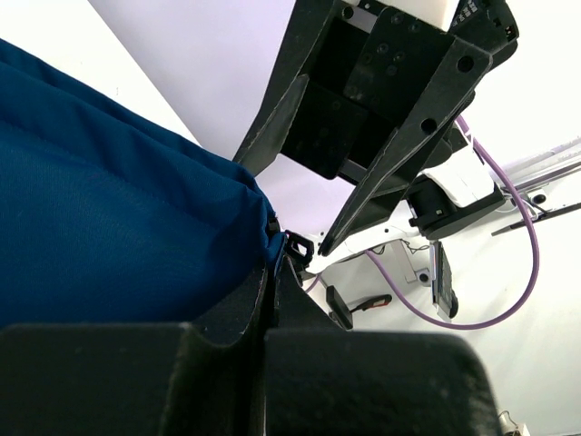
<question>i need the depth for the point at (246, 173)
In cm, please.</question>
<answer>Relative to the camera, the point at (246, 173) sits at a depth of 16.2 centimeters.</answer>
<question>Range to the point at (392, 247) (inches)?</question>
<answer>The range from the camera to the point at (392, 247) is 39.8 inches.</answer>
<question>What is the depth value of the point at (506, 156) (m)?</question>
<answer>The point at (506, 156) is at a depth of 0.844 meters.</answer>
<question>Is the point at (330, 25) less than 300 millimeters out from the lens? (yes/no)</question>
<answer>Yes</answer>
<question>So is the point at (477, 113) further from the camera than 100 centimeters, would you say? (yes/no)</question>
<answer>No</answer>
